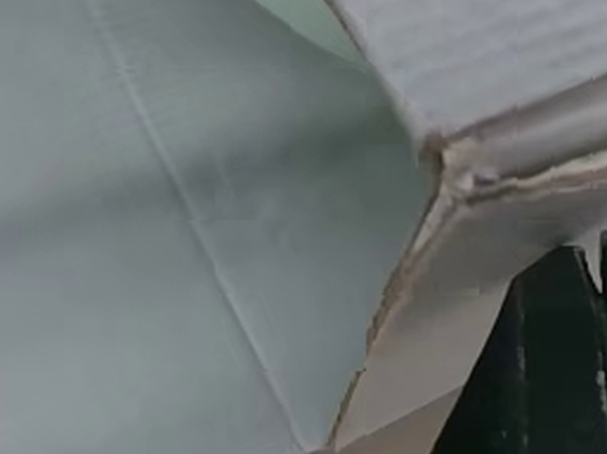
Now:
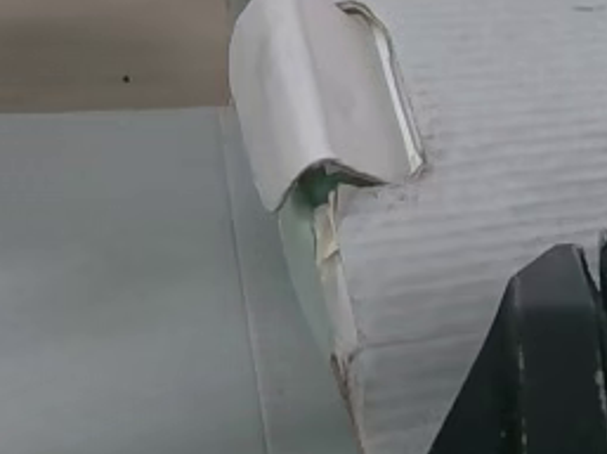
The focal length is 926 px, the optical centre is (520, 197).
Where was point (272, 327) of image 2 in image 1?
out of view
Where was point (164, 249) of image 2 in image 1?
out of view
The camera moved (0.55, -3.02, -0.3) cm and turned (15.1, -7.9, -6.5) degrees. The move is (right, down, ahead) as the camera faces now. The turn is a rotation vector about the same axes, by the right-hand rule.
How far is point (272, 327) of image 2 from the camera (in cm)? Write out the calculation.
Match in image 1: out of view, so can't triangulate
Depth ≈ 17.7 cm
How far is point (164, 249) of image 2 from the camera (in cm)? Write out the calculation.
Match in image 1: out of view, so can't triangulate
Depth ≈ 18.3 cm
